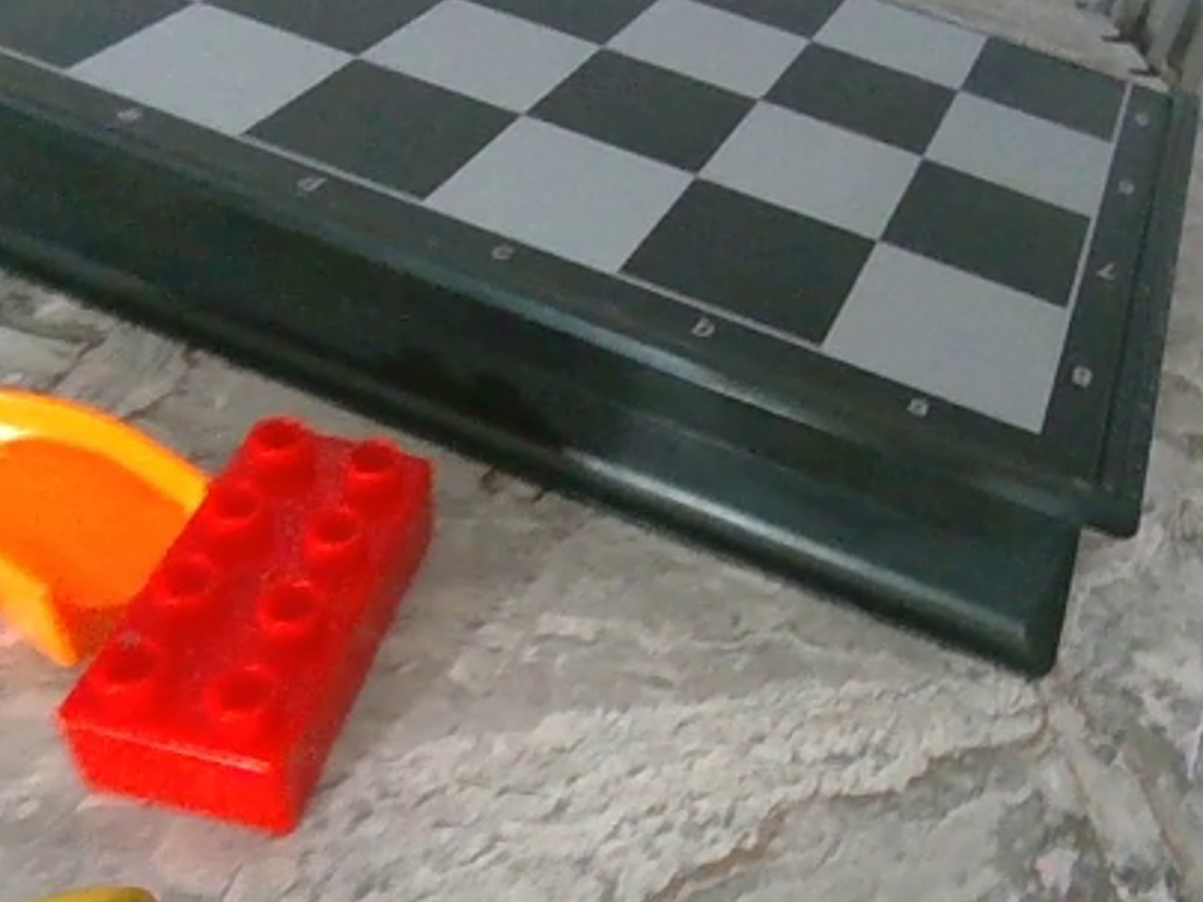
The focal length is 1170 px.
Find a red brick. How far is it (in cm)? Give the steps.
Position in the image: (245, 617)
Endpoints: (160, 805), (333, 440)
Apparent size = sqrt((333 - 160)^2 + (805 - 440)^2) = 404 px
Actual size: about 6.4 cm
Distance = focal length * actual size / apparent size = 1170 * 6.4 / 404 = 18.5 cm
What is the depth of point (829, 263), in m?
0.22
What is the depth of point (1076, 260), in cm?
24.2
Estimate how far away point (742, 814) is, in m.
0.18
